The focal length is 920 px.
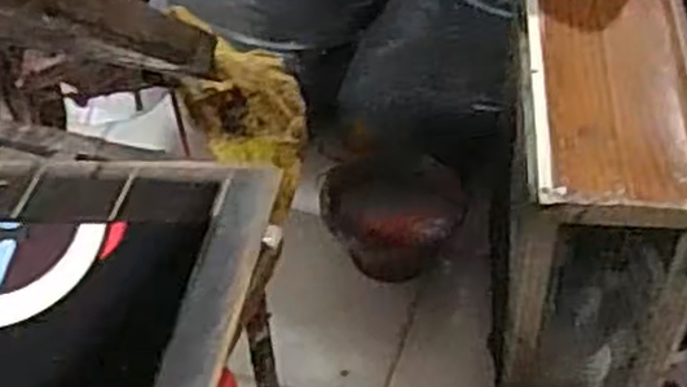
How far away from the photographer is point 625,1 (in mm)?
1445

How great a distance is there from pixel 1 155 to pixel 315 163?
2.691ft

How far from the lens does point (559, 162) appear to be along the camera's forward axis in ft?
3.901

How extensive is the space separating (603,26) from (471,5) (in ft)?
0.962

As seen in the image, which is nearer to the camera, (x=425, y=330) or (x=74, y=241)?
(x=74, y=241)

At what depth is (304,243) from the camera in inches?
67.96

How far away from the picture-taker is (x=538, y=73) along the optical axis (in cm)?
132.5

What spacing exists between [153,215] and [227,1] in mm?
996

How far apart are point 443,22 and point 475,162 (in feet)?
0.892

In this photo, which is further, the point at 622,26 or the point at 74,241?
the point at 622,26

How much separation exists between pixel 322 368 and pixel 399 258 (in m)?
0.247

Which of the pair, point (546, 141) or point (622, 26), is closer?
point (546, 141)

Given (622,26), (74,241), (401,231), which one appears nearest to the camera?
(74,241)

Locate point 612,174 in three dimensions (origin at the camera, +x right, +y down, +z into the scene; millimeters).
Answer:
(339, -24, 1169)

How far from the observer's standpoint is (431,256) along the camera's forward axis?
171.7 cm

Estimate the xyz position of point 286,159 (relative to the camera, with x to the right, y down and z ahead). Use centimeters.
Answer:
(-6.3, -3.7, 100.1)

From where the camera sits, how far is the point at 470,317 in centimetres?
184.3

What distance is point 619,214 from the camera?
45.48 inches

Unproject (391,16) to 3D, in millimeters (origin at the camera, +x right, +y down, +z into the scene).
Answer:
(91, -341, 1767)

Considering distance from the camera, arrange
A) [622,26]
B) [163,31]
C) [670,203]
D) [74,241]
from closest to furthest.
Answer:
1. [163,31]
2. [74,241]
3. [670,203]
4. [622,26]

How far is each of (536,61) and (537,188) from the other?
254 millimetres

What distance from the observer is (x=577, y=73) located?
1.330 metres

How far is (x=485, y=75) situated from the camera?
1692 mm
